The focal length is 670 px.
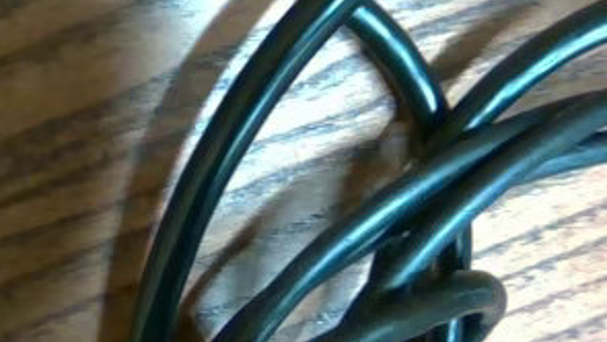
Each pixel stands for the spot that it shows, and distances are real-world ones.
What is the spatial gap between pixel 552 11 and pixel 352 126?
32mm

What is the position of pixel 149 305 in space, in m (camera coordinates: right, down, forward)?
(-0.020, 0.017, 0.083)

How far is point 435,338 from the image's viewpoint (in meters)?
0.099

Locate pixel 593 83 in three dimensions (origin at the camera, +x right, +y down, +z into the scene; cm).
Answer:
(4.0, -1.2, 10.5)

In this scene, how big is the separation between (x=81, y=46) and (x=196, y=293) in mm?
37

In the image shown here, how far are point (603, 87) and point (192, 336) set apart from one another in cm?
6.9

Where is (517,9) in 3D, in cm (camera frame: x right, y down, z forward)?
(2.8, -2.2, 9.8)

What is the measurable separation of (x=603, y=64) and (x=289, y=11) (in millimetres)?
50

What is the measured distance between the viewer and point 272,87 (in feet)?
0.263

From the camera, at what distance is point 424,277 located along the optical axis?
95 mm

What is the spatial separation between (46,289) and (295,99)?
0.042 metres

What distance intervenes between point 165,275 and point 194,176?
13 millimetres

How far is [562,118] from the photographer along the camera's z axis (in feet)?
0.305

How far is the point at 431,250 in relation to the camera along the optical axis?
0.293ft

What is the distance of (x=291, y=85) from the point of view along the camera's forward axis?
90 millimetres

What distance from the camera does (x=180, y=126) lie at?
0.086 meters

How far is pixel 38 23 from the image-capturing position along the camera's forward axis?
0.077m

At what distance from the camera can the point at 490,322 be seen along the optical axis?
10.5 cm
